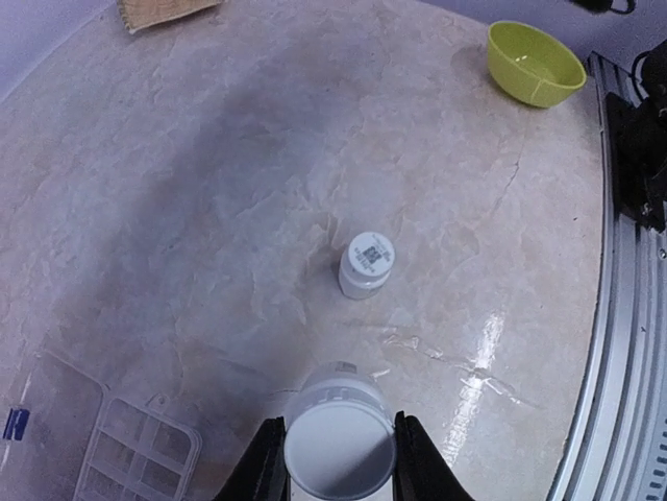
Now determine: the white bottle @ (x=339, y=450) or the surface at (x=339, y=262), which is farther from the camera? the surface at (x=339, y=262)
Which of the two, the surface at (x=640, y=246) or the surface at (x=202, y=442), is further from the camera? the surface at (x=640, y=246)
Camera-to-surface at (x=579, y=228) range? Say it as you would aloud. eleven inches
Give the pixel coordinates of the compartment box. (x=134, y=444)
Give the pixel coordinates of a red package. no red package in view
